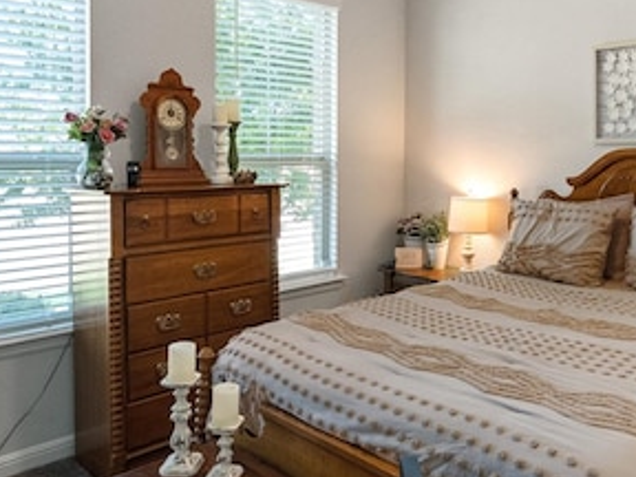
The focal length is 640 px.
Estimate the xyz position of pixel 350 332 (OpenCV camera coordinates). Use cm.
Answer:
(12, 31, 223)

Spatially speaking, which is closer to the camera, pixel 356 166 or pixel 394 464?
pixel 394 464

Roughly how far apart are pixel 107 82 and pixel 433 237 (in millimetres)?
2058

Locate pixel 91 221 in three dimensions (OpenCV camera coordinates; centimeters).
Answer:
(-94, -9, 285)

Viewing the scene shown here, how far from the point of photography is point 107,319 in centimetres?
276

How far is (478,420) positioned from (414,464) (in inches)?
11.8

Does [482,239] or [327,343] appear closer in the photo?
[327,343]

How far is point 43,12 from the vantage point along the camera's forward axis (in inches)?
113

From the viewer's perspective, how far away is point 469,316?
7.84 feet

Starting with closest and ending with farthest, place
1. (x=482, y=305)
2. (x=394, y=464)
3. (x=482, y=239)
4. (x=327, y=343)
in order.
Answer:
(x=394, y=464)
(x=327, y=343)
(x=482, y=305)
(x=482, y=239)

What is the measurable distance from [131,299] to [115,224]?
1.06 ft

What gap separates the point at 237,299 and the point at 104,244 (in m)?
0.67

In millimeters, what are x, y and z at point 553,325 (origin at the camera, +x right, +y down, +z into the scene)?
(851, 309, 2235)

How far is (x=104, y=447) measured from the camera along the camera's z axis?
2841 millimetres

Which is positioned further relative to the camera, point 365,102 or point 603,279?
point 365,102

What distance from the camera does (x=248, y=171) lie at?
3.42 meters

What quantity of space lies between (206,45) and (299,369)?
2.05 meters

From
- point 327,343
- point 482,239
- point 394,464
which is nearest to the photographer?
point 394,464

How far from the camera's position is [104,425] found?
2.83 meters

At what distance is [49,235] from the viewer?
9.91 feet

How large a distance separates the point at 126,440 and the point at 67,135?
1.33m

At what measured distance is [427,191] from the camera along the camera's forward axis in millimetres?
4309

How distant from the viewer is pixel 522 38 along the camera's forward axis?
3.64 m
